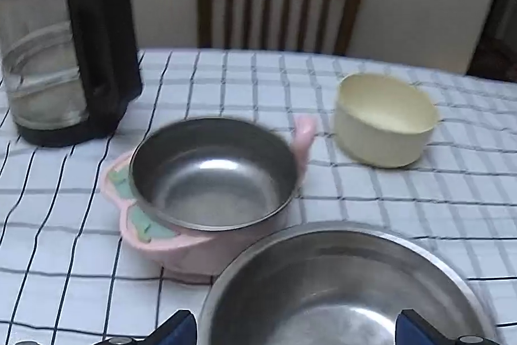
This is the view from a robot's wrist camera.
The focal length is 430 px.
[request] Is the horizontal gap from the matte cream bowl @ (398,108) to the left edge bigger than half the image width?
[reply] yes
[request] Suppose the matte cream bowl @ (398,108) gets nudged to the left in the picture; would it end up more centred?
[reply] yes
